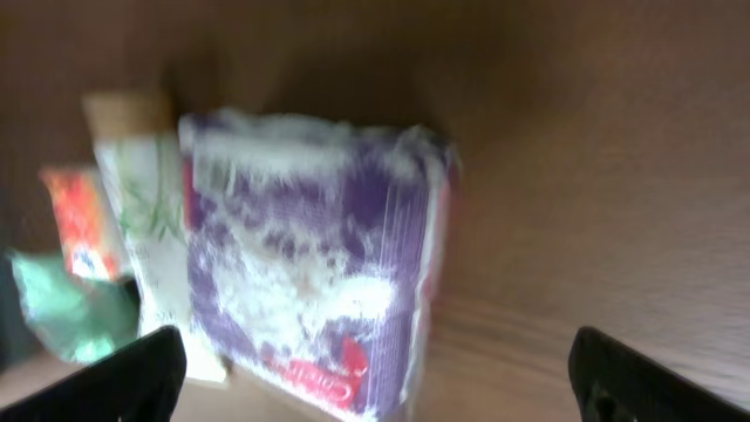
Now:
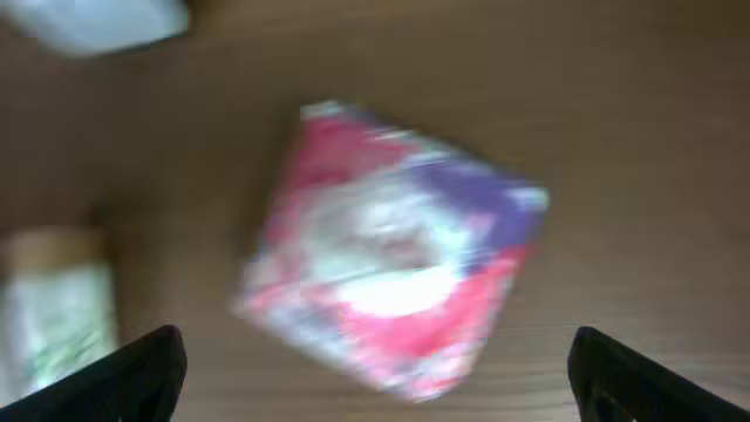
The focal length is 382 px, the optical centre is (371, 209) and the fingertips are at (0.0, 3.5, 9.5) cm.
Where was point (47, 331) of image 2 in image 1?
[124, 196]
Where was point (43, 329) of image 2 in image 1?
[122, 194]
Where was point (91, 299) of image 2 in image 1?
[159, 170]
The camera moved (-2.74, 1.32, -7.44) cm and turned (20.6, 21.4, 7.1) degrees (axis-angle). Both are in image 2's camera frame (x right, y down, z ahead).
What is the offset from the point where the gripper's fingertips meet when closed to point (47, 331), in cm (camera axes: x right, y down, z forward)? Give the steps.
In image 1: (124, 196)
Lens distortion: small
Corrected for the turn = (124, 196) rotated by (-20.6, -21.4, -7.1) degrees = (-193, 430)
Parallax in x = -193 - 47 = -240 px
Pixels from centre = -193 - 371 = -564 px
Depth = (focal length × move right - pixels from centre × move ahead) / parallax = (382 × (-2.74) - (-564) × (-7.44)) / (-240) = (-1046.68 - 4196.16) / (-240) = -5242.84 / (-240) = 21.8 cm
Right of the camera ≈ -18.8 cm
Down from the camera ≈ 7.1 cm
Offset = (right, down, depth) - fingertips = (-18.8, 7.1, 21.8) - (0.0, 3.5, 9.5) = (-18.8, 3.6, 12.3) cm
Between the fingers? no
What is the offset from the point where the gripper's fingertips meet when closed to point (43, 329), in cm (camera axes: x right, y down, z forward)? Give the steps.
In image 1: (122, 194)
Lens distortion: small
Corrected for the turn = (122, 194) rotated by (-20.6, -21.4, -7.1) degrees = (-197, 427)
Parallax in x = -197 - 43 = -240 px
Pixels from centre = -197 - 371 = -568 px
Depth = (focal length × move right - pixels from centre × move ahead) / parallax = (382 × (-2.74) - (-568) × (-7.44)) / (-240) = (-1046.68 - 4225.92) / (-240) = -5272.6 / (-240) = 22.0 cm
Right of the camera ≈ -19.1 cm
Down from the camera ≈ 7.0 cm
Offset = (right, down, depth) - fingertips = (-19.1, 7.0, 22.0) - (0.0, 3.5, 9.5) = (-19.1, 3.5, 12.5) cm
Between the fingers? no
